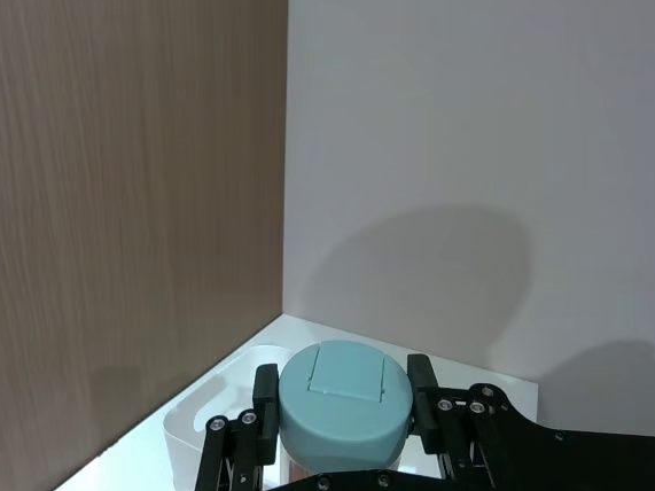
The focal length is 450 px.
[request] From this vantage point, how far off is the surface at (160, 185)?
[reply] It's roughly 57.4 centimeters from the lens.
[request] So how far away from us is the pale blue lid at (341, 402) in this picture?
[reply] Depth: 16.7 centimeters.
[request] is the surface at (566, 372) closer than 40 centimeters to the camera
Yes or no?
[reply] no
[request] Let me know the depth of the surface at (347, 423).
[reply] Its depth is about 16.2 centimeters.
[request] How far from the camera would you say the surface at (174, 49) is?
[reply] 54.6 centimeters, roughly.
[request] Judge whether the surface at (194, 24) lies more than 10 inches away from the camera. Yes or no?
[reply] yes
